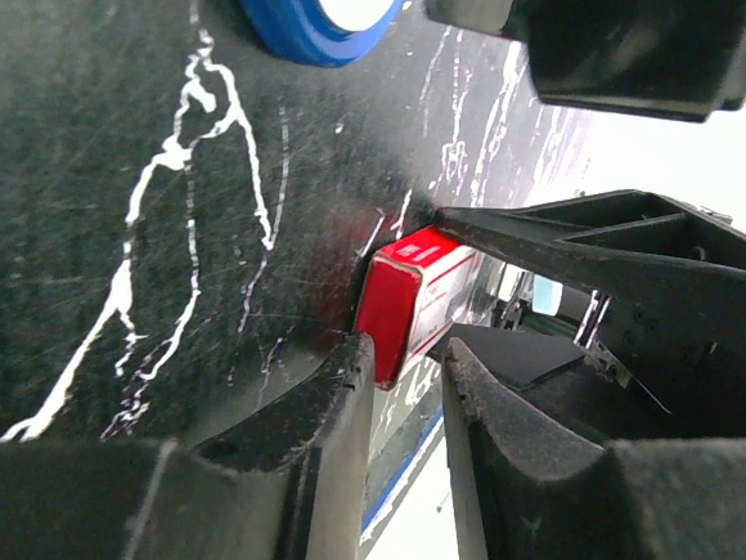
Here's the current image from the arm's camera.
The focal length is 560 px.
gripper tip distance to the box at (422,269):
2.1 cm.
